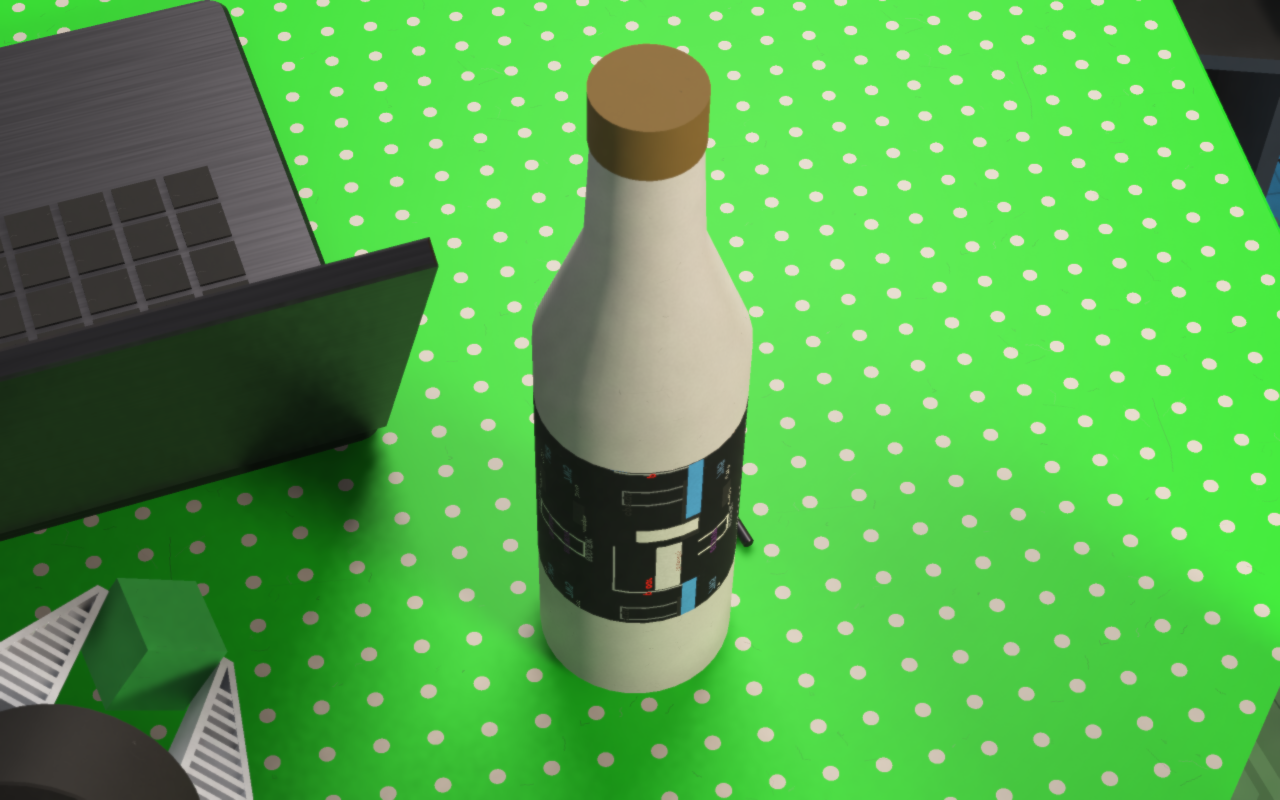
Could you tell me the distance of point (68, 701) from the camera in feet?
2.405

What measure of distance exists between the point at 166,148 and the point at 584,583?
0.875 ft

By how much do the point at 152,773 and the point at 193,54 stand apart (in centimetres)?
39.8

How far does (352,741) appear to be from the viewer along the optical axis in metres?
0.726

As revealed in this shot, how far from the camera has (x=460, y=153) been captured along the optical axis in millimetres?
878

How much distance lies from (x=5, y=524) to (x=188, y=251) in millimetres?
128

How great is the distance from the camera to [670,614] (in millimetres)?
706

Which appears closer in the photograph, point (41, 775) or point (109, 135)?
point (41, 775)

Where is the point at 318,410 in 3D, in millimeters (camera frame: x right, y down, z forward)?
(-98, 3, 731)

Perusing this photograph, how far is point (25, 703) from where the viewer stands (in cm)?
58.1

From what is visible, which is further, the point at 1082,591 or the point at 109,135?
the point at 109,135

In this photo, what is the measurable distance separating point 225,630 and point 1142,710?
0.286 metres

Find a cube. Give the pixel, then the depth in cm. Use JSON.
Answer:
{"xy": [152, 645], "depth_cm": 62.1}

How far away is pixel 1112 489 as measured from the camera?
789 millimetres

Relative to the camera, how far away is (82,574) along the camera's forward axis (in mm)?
762

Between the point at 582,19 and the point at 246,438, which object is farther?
the point at 582,19

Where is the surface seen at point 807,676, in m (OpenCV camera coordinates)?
(0.052, 0.086, 0.743)

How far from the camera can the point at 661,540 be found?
2.210 feet
